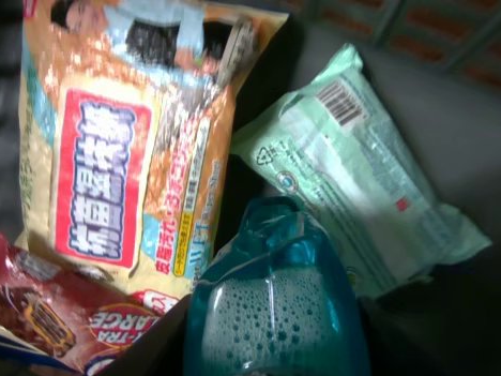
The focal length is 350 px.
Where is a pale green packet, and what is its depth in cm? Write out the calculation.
Pixel: (323, 146)
Endpoints: (288, 93), (415, 273)
Apparent span = √((415 − 288)² + (273 − 93)²) = 220 px
Actual span ≈ 11.2 cm
Distance from the camera = focal length × actual span / apparent span = 350 × 11.2 / 220 = 17.8 cm
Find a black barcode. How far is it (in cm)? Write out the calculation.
Pixel: (342, 105)
Endpoints: (327, 86), (354, 119)
Apparent span = √((354 − 327)² + (119 − 86)²) = 43 px
Actual span ≈ 2.2 cm
Distance from the camera = focal length × actual span / apparent span = 350 × 2.2 / 43 = 17.9 cm
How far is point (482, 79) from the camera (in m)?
0.167
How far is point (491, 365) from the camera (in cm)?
18.9
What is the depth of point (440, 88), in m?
0.183
